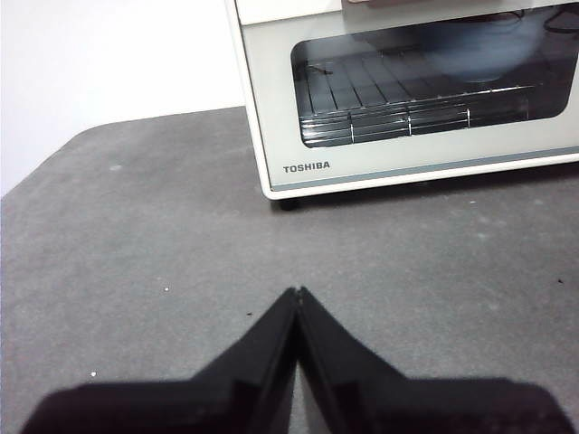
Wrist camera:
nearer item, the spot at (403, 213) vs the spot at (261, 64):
the spot at (261, 64)
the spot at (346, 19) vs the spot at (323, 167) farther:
the spot at (323, 167)
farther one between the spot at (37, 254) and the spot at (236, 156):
the spot at (236, 156)
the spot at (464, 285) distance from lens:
28.9 cm
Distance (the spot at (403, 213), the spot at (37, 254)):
34.6 cm
